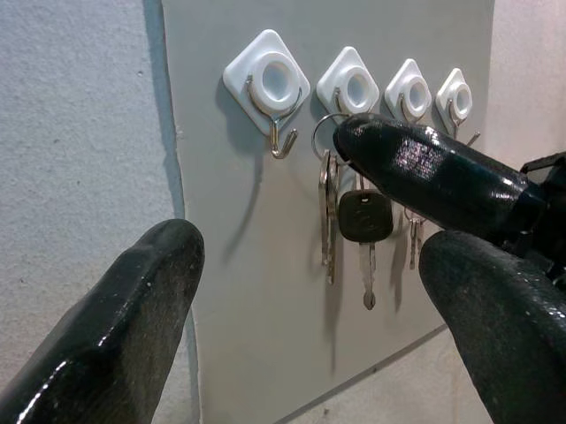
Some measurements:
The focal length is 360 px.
Kindly provide the distance between the surface at x=365, y=105 and the surface at x=492, y=248. Report lengths in centimeters.
=> About 16.4 cm apart.
depth from camera for the surface at x=416, y=154
Report lengths in centimeters.
=> The depth is 13.6 cm.
depth of the surface at x=365, y=105
Report lengths in centimeters.
=> 22.9 cm or so.
in the picture how much farther away the surface at x=230, y=382 is than the surface at x=20, y=181
Report lengths in centimeters.
=> Approximately 6.6 cm.
Estimate the distance from the camera to the surface at x=392, y=84. Report lengths in centimeters.
=> Maybe 24.8 cm.
Tell me the distance between the surface at x=42, y=89 and the surface at x=20, y=181. Report lengths in centimeters.
=> Around 3.8 cm.
